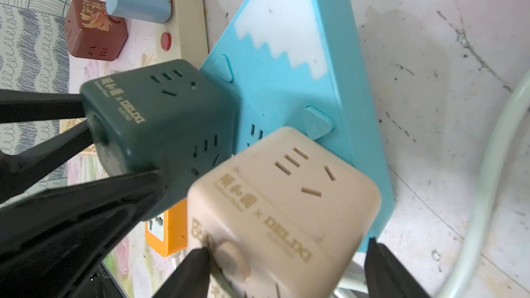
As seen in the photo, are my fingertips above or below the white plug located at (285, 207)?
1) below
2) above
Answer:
1
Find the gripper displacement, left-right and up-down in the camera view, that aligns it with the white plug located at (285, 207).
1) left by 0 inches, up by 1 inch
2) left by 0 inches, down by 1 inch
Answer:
1
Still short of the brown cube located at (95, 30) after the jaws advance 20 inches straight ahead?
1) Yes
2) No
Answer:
2
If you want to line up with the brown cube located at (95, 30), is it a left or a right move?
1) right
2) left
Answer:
2
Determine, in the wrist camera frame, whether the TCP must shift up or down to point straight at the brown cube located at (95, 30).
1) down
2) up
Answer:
2
